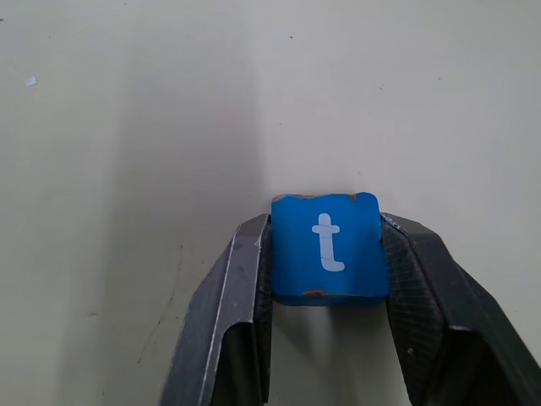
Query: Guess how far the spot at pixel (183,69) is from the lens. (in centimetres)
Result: 13.7
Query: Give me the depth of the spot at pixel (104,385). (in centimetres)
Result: 8.9
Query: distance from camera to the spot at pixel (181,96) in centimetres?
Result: 13.1
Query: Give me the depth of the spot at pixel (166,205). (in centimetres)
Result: 11.2
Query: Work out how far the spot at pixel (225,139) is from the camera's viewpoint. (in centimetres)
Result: 12.3
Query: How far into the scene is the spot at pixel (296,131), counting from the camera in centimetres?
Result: 12.4
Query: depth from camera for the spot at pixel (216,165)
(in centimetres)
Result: 11.8
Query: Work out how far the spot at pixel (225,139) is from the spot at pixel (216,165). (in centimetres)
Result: 1.1
